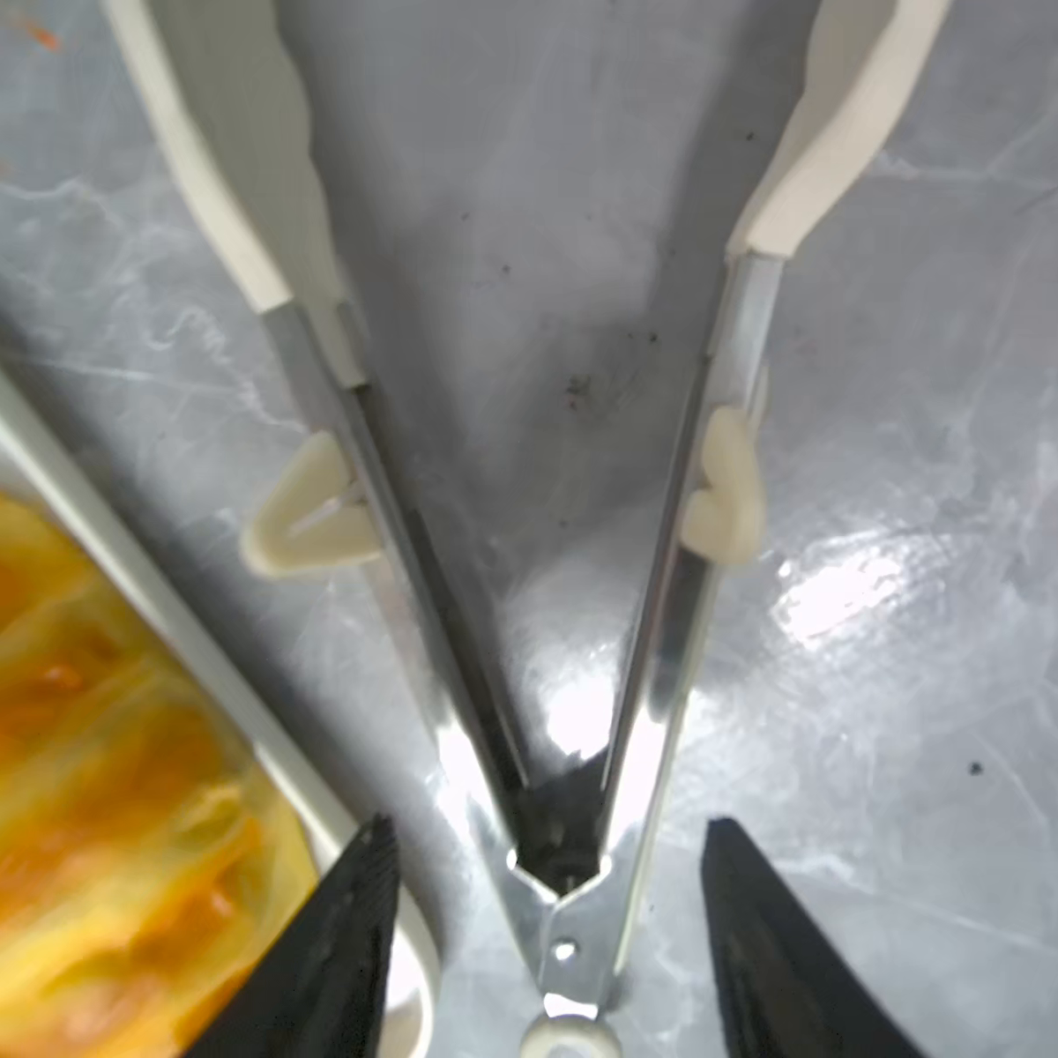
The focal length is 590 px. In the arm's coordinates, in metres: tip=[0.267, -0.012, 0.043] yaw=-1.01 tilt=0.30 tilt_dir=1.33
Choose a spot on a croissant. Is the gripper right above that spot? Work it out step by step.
Croissant: at (74, 868)
Spot straight below the gripper: (571, 724)
Error right in the picture ≈ -0.080 m
Error up in the picture ≈ -0.010 m
Picture right, in the arm's axes = (cos(yaw), sin(yaw)) = (cos(-1.01), sin(-1.01)) = (0.532, -0.847)
Picture up, in the arm's axes = (-sin(yaw), cos(yaw)) = (0.847, 0.532)
Move = error right · picture right + error up · picture up = -0.080 · (0.532, -0.847) + (-0.010) · (0.847, 0.532) = (-0.051, 0.062) m
Target = tip + move = (0.267, -0.012) + (-0.051, 0.062) = (0.216, 0.050) m
Length of the move = √((-0.051)² + 0.062²) = 0.080 m
Lined up (within 0.02 m)? 0.080 ≥ 0.02, so no
